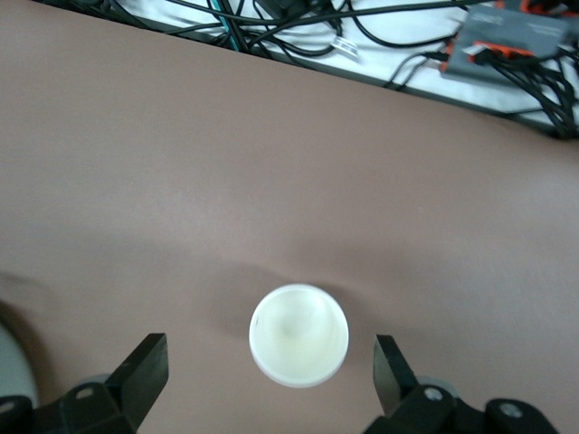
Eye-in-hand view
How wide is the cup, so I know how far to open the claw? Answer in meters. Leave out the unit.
0.078
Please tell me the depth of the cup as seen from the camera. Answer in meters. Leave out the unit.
0.285
